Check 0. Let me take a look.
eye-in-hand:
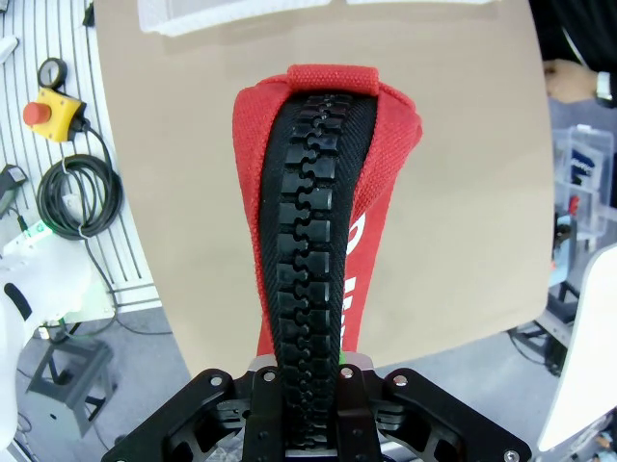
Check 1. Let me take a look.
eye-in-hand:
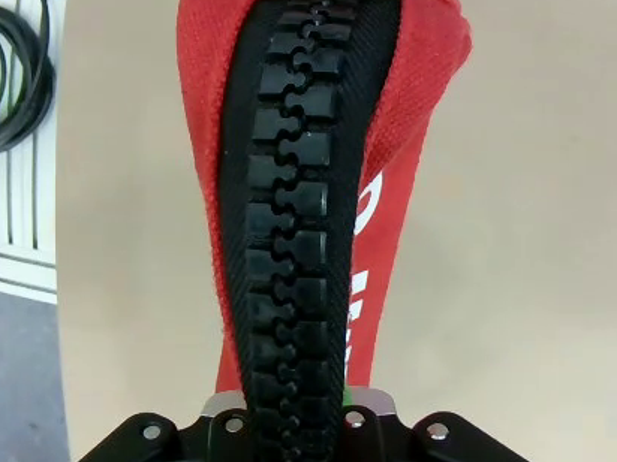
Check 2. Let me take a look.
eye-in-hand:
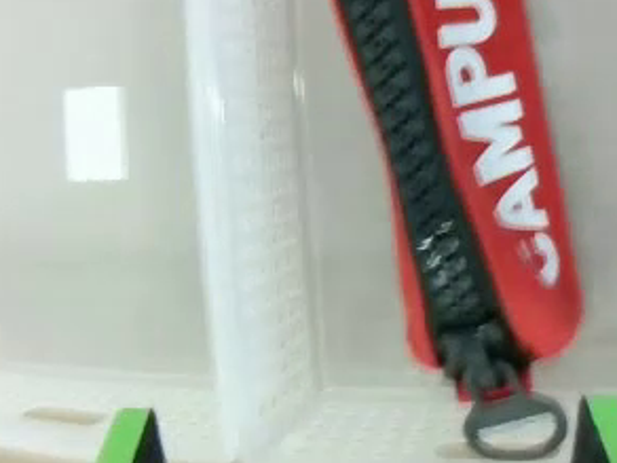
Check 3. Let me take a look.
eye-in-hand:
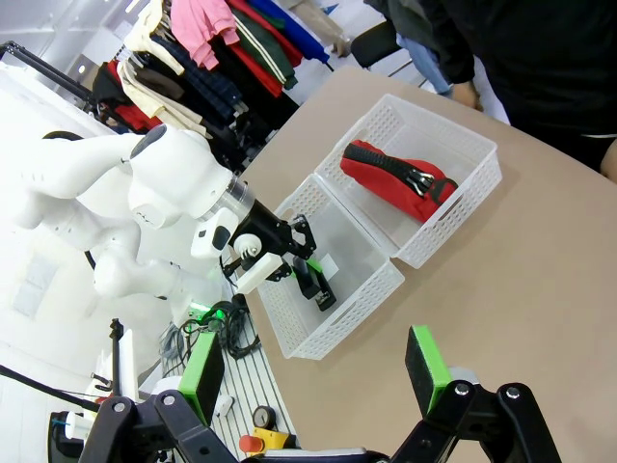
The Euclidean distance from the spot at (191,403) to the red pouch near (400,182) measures 19 inches.
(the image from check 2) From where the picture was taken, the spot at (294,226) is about 14 inches away.
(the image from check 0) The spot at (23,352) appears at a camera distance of 55 inches.
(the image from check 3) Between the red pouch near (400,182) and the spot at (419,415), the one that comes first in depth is the spot at (419,415).
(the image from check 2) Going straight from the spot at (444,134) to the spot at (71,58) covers 10 inches.
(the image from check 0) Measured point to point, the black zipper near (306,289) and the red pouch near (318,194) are 1 inch apart.
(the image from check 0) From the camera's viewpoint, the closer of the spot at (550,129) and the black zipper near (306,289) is the black zipper near (306,289).
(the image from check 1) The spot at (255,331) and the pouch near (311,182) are 1 inch apart.
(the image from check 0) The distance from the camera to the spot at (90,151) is 20 inches.
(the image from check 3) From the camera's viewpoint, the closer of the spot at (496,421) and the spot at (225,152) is the spot at (496,421).
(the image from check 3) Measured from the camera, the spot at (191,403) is 4 inches away.
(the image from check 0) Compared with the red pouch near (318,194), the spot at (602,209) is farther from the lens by 49 inches.
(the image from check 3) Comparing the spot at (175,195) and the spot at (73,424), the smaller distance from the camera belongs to the spot at (175,195).
